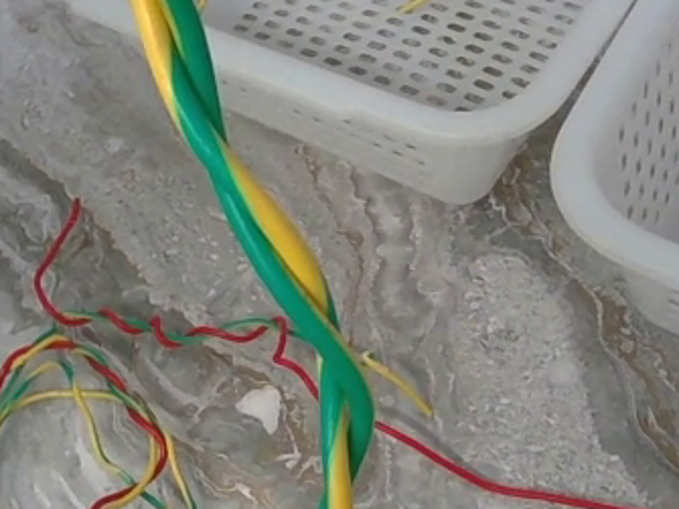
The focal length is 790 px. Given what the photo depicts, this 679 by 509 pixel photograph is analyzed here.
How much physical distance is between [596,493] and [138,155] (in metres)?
0.28

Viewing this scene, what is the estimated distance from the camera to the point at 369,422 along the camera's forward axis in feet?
0.30

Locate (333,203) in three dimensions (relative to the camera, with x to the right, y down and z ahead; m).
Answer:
(-0.003, -0.024, 0.387)

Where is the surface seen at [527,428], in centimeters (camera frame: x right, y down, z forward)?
(7.5, 7.0, 31.5)

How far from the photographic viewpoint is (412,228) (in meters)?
0.37

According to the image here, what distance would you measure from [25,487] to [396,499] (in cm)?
16.1

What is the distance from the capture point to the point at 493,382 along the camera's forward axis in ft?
1.07

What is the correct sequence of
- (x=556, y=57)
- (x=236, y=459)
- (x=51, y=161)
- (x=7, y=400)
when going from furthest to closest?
1. (x=51, y=161)
2. (x=7, y=400)
3. (x=236, y=459)
4. (x=556, y=57)

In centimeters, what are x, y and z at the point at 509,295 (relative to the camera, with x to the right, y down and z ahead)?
(7.4, 1.8, 34.7)

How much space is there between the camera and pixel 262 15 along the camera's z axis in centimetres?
45.3

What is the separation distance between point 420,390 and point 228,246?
11.9 centimetres

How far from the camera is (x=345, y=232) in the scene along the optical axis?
377 millimetres

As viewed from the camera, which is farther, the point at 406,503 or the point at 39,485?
the point at 39,485

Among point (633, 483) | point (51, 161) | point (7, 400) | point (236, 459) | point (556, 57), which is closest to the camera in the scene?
point (556, 57)

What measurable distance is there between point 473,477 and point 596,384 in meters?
0.07

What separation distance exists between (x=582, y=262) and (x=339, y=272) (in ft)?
0.35

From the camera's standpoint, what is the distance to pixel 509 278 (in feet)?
1.15

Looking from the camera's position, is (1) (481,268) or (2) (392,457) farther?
(1) (481,268)

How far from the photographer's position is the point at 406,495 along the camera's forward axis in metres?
0.31

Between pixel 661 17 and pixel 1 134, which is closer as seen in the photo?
pixel 661 17

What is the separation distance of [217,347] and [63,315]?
0.264ft

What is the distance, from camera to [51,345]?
36.2 cm

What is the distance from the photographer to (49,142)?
17.26 inches
